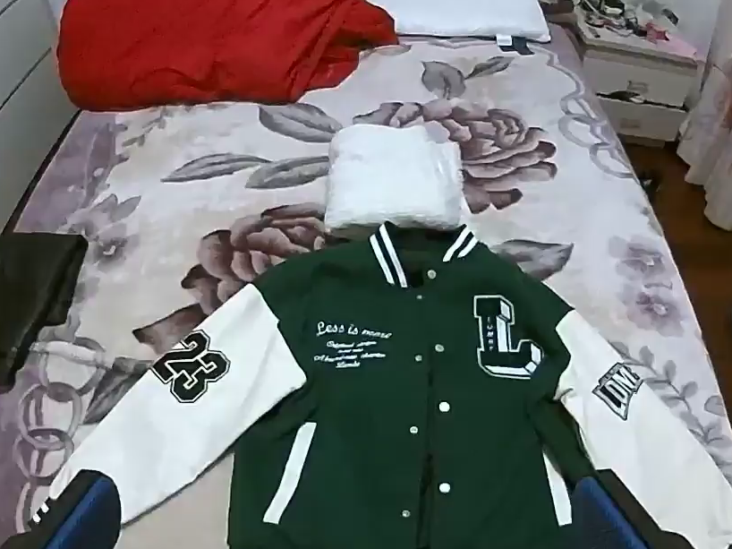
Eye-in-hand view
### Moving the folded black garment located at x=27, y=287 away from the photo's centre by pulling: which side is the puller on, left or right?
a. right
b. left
b

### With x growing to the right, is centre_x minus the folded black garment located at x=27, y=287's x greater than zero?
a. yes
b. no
a

